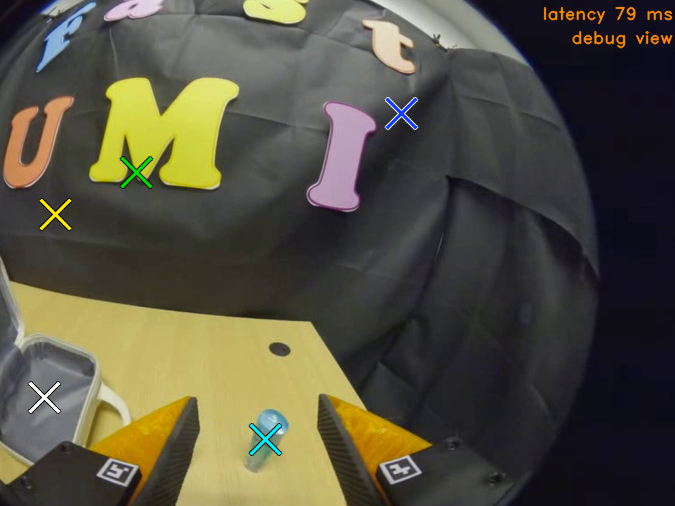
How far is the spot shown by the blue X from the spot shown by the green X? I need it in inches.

About 30.3 inches

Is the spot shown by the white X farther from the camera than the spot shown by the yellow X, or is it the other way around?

The spot shown by the yellow X

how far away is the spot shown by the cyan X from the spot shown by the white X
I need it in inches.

About 14.9 inches

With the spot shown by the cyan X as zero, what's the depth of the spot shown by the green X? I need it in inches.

About 11.8 inches

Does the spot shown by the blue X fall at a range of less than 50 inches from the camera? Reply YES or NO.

YES

